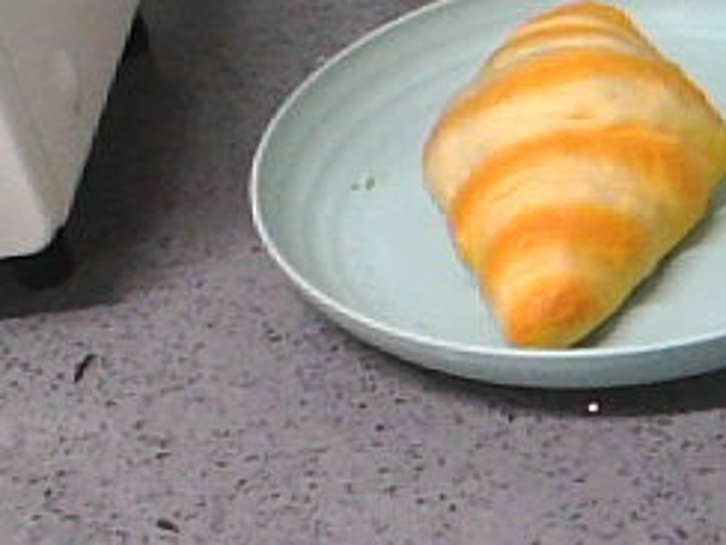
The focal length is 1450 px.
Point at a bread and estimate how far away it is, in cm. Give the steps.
Pixel: (569, 168)
Edge pixels: (469, 266), (671, 63)
Apparent span = √((671 - 469)² + (266 - 63)²) = 286 px
Physical span ≈ 7.6 cm
Distance = focal length · physical span / apparent span = 1450 · 7.6 / 286 = 38.5 cm
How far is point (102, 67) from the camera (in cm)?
46.0
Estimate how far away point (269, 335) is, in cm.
40.1
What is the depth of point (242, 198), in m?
0.461
